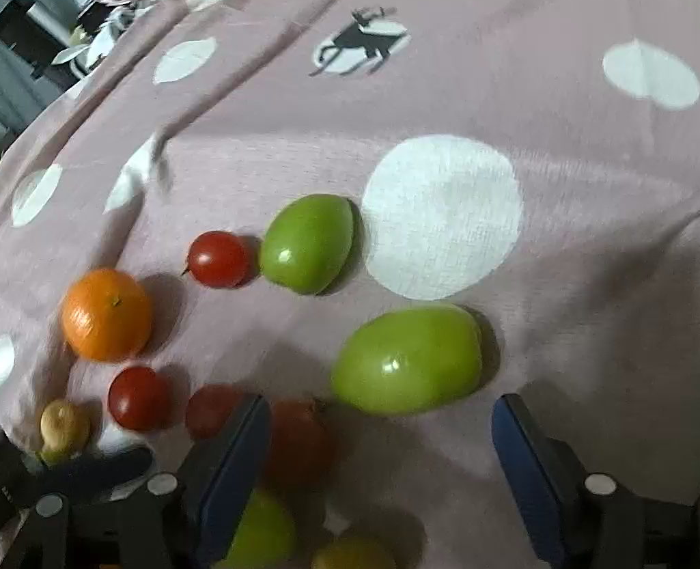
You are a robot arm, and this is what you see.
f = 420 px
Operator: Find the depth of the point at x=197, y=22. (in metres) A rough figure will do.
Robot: Approximately 0.37 m.
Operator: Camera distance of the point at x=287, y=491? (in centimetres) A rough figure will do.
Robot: It's roughly 14 cm from the lens.
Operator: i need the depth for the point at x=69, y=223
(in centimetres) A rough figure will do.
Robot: 27 cm from the camera.
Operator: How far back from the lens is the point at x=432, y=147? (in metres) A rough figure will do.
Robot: Approximately 0.16 m.
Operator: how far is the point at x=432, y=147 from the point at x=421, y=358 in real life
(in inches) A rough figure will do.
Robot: I'd say 3 in.
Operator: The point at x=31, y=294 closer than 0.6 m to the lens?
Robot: yes
